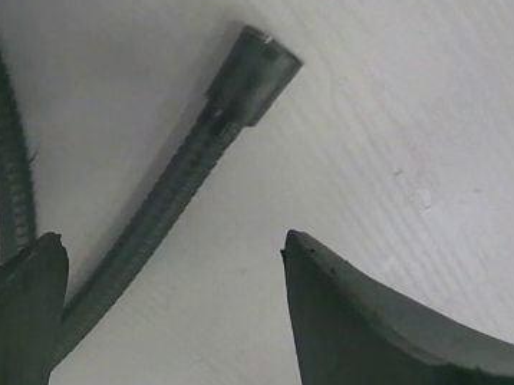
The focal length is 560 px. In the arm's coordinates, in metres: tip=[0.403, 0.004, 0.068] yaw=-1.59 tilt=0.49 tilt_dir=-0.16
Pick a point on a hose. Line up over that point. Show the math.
Hose: at (259, 68)
Going straight down, the gripper lands at: (166, 174)
Error right in the image ≈ 0.028 m
Error up in the image ≈ 0.038 m
Image right, in the arm's axes = (cos(yaw), sin(yaw)) = (cos(-1.59), sin(-1.59)) = (-0.019, -1.000)
Image up, in the arm's axes = (-sin(yaw), cos(yaw)) = (1.000, -0.019)
Move = error right × image right + error up × image up = 0.028 × (-0.019, -1.000) + 0.038 × (1.000, -0.019) = (0.037, -0.029) m
Goal = tip + move = (0.403, 0.004) + (0.037, -0.029) = (0.440, -0.025) m
Length of the move = √(0.037² + (-0.029)²) = 0.047 m
Lined up to begin with (within 0.02 m)? 0.047 ≥ 0.02, so no
